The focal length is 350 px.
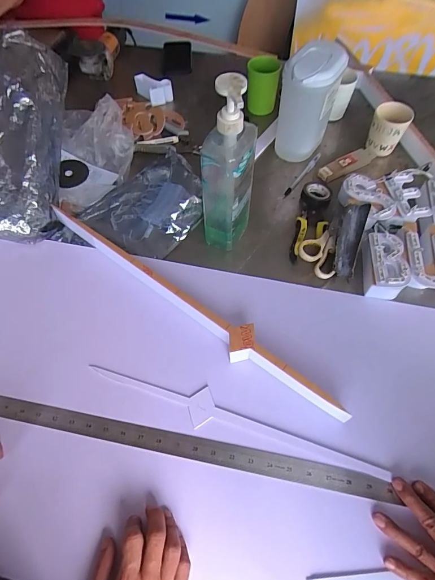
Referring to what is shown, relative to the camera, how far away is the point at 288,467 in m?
0.459

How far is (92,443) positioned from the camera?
478 mm

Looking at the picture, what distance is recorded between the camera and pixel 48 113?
678 mm

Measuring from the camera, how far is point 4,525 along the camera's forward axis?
442 mm

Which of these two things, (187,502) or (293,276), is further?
(293,276)

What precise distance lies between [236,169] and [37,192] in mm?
387

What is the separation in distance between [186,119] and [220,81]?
465mm

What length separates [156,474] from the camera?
1.493 ft

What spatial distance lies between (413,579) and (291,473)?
0.533ft

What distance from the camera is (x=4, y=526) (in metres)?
0.442

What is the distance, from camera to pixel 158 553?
38.1cm

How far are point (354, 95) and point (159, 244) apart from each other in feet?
2.068

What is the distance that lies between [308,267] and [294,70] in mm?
360

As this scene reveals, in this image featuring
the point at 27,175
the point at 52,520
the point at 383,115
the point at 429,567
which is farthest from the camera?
the point at 383,115

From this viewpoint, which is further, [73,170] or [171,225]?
[73,170]

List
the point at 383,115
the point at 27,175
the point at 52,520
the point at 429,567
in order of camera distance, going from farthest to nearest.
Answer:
the point at 383,115 > the point at 27,175 > the point at 52,520 > the point at 429,567

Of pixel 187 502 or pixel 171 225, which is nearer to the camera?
pixel 187 502

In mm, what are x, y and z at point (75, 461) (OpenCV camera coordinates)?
(-193, 233, 471)

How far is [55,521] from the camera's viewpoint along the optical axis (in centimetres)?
44.3

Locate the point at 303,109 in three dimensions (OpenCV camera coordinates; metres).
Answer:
(0.164, -0.344, 0.661)

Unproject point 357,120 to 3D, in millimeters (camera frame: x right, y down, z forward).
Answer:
(352, -427, 873)

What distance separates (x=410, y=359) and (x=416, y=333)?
0.044 m

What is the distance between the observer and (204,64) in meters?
0.893
